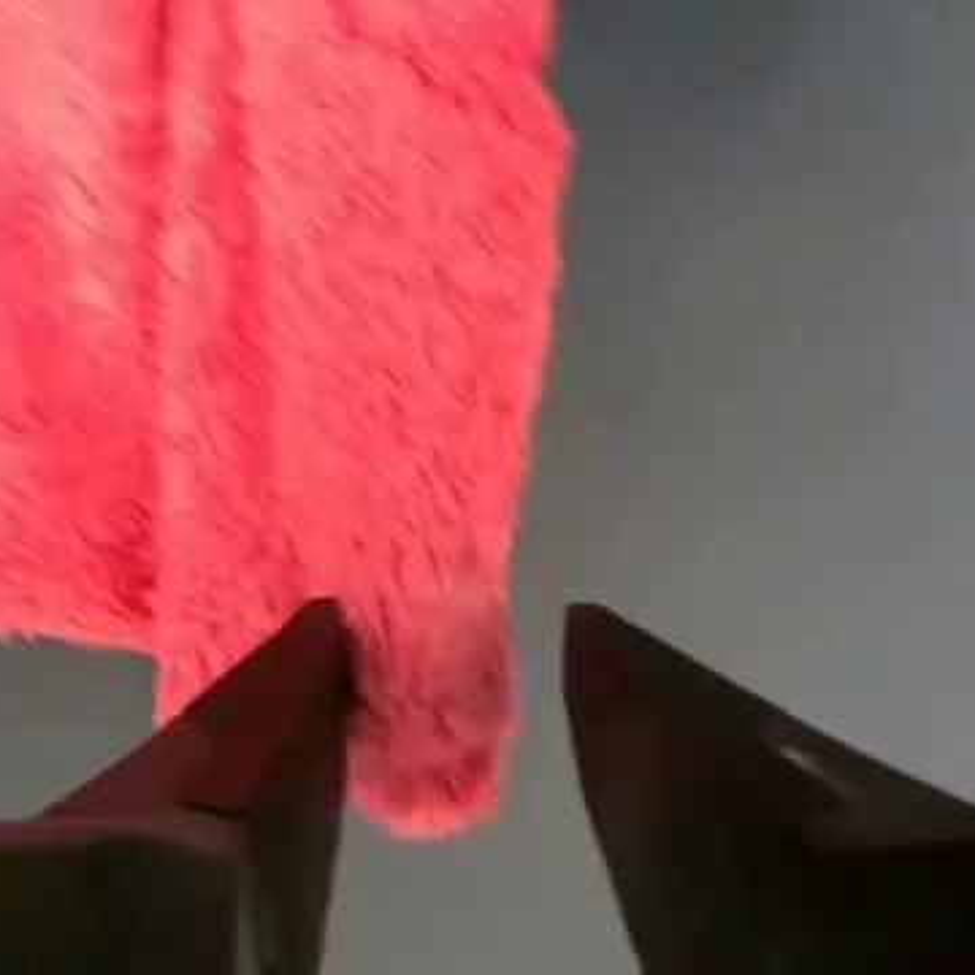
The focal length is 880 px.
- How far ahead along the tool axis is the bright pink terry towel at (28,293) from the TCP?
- 1.8 centimetres
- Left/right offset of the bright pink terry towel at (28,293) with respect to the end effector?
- 5.5 centimetres left
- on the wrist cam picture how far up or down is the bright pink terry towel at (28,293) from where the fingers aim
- 4.1 centimetres up
